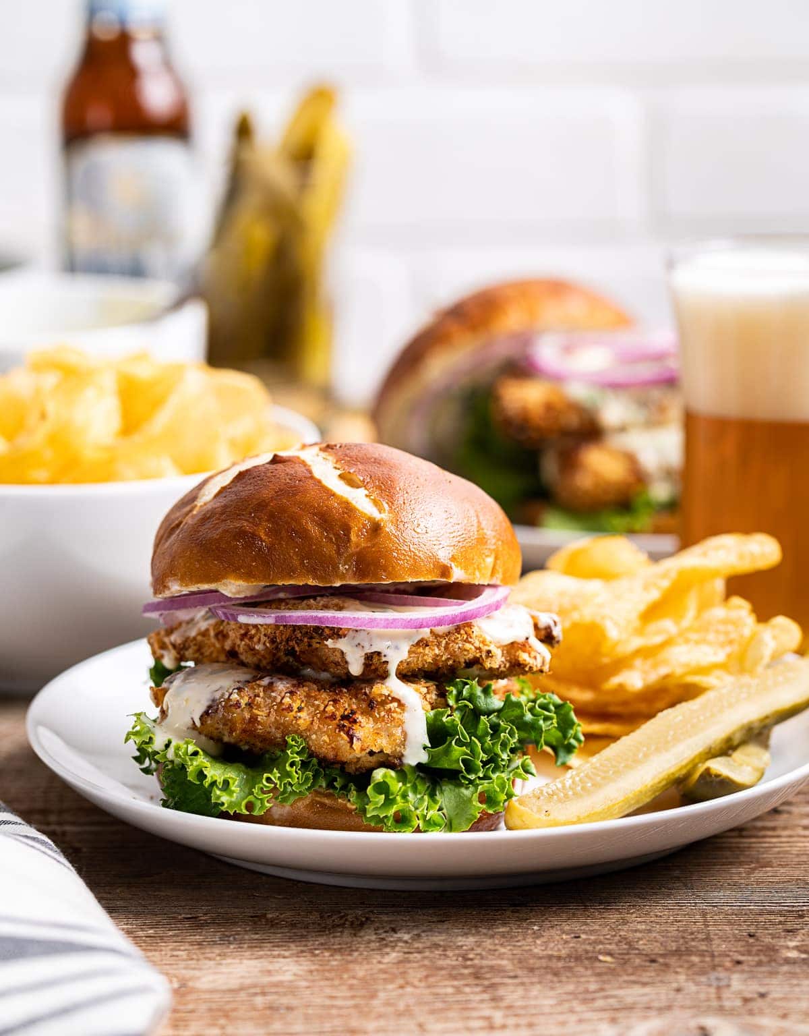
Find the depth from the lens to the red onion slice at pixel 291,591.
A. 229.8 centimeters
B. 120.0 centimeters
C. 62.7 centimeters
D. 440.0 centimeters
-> C
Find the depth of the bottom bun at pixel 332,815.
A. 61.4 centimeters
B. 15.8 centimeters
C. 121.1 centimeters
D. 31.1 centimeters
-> A
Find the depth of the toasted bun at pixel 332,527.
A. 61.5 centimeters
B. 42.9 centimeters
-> A
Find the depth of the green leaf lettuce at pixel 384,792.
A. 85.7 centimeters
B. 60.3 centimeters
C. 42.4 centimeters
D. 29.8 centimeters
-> B
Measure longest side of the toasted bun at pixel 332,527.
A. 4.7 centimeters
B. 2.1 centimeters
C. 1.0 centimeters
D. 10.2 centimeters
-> D
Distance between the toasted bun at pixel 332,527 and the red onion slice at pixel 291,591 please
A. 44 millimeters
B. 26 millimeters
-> B
